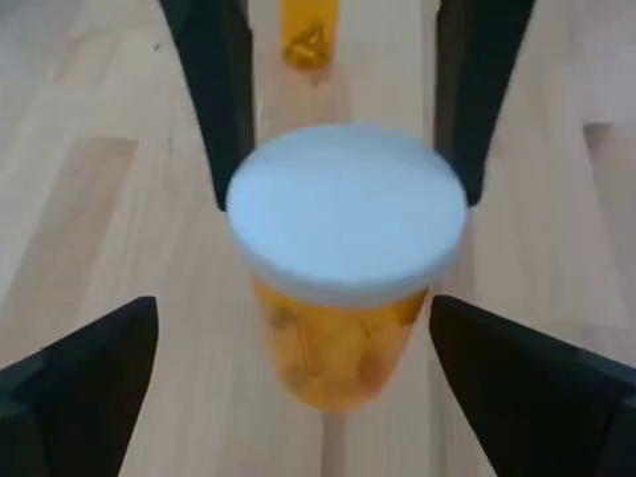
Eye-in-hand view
[INFO] tool-frame up/down offset to the white cap seen at (346, 211): 34 mm up
[INFO] depth to the white cap seen at (346, 211): 78 mm
[INFO] the white cap seen at (346, 211) offset from gripper (L/R): 6 mm right
